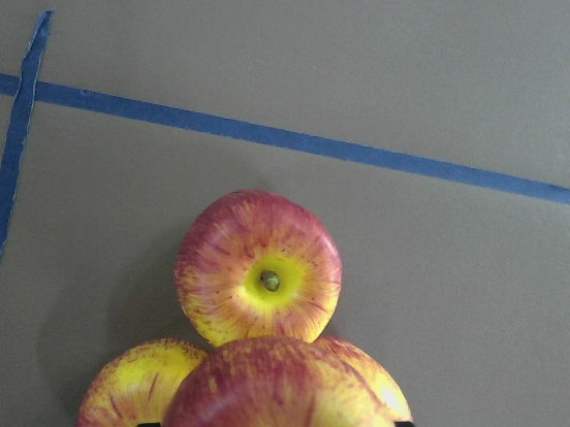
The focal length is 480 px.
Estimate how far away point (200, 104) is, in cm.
24.3
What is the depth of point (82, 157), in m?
0.235
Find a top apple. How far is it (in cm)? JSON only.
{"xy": [258, 266], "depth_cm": 19.2}
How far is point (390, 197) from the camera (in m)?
0.256
